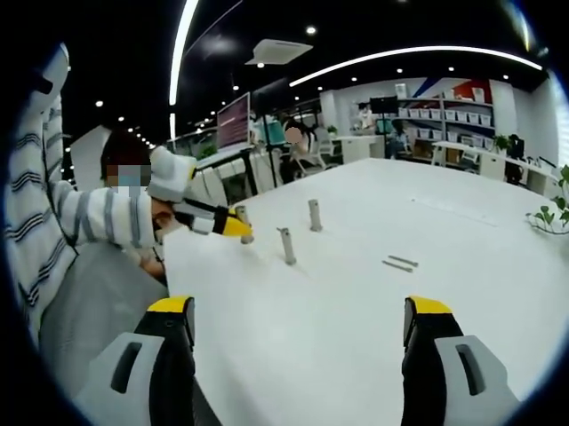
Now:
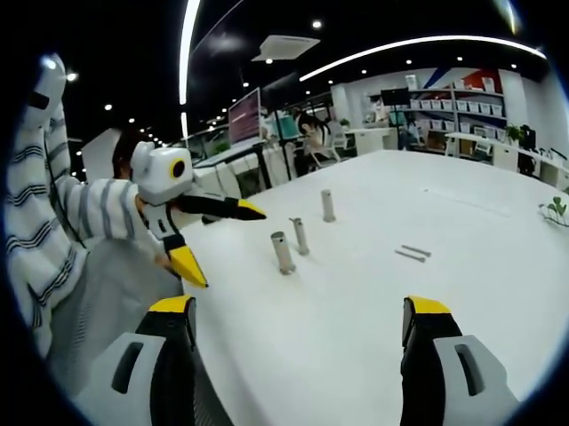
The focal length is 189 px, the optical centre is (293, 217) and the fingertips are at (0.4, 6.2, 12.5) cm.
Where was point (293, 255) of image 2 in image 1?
[281, 264]
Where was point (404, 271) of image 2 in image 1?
[392, 281]
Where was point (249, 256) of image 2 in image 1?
[236, 263]
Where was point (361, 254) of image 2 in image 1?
[348, 264]
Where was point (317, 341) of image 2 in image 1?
[308, 349]
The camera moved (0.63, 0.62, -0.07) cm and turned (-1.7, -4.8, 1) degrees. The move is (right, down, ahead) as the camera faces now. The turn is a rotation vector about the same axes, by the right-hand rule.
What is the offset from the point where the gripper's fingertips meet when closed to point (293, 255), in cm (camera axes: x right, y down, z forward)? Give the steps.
Match in image 1: (281, 264)
Lens distortion: small
With the camera's turn undone = (281, 264) rotated by (1.7, 4.8, -1) degrees = (298, 258)
Parallax in x = 298 - 293 = 5 px, too small to triangulate
Estimated depth ≈ 31.2 cm
Right of the camera = (x - centre x) · depth / focal length = (293 - 293) · 31.2 / 189 = 0.0 cm
Down from the camera = (y - centre y) · depth / focal length = (255 - 217) · 31.2 / 189 = 6.3 cm
Offset = (right, down, depth) - fingertips = (0.0, 6.3, 31.2) - (0.4, 6.2, 12.5) = (-0.4, 0.1, 18.7) cm
Would the fingertips close on that exact spot? no
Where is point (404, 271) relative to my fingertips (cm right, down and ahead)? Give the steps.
Match in image 1: (392, 281)
Lens distortion: too large to triangulate
Estimated depth ≈ 22.0 cm
Right of the camera ≈ 15.3 cm
Down from the camera ≈ 7.5 cm
Offset = (right, down, depth) - fingertips = (15.3, 7.5, 22.0) - (0.4, 6.2, 12.5) = (14.9, 1.3, 9.5) cm
Would the fingertips close on that exact spot? no
